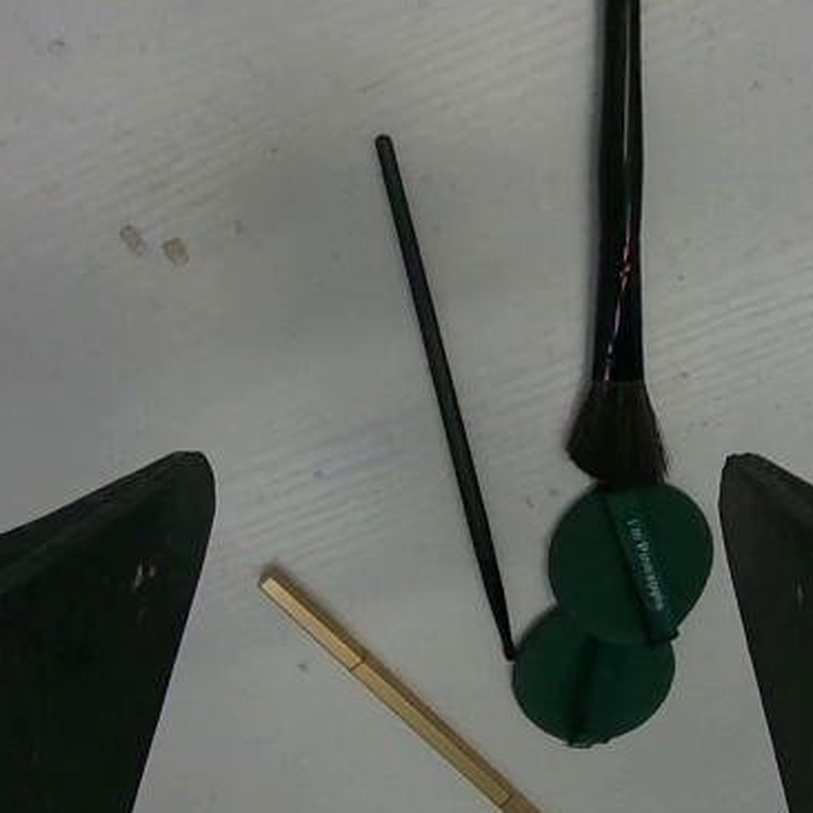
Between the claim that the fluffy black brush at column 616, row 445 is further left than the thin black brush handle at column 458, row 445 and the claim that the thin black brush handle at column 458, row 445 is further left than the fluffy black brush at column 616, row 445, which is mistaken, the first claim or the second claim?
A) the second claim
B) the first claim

B)

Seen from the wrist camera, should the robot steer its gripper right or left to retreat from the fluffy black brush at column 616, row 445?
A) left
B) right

A)

